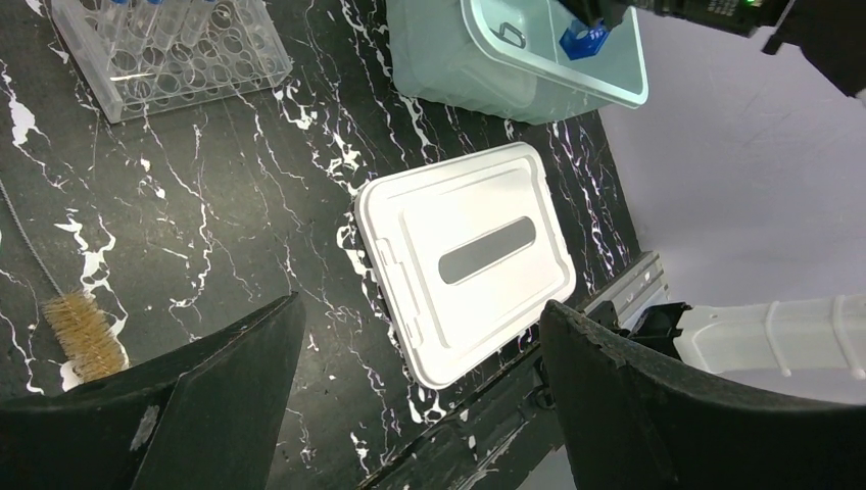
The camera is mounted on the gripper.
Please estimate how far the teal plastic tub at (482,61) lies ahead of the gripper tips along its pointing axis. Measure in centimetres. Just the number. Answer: 27.9
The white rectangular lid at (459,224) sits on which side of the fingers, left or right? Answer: right
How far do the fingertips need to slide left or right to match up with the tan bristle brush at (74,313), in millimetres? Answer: left: 209
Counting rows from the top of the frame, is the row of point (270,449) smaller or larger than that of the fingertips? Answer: Larger.
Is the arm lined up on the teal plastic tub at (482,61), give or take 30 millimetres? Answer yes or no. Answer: No.
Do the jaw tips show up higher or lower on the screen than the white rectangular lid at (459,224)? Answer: Lower.
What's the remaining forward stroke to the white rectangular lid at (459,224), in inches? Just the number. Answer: 9.6
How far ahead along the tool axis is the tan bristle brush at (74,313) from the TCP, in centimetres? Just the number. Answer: 5.6
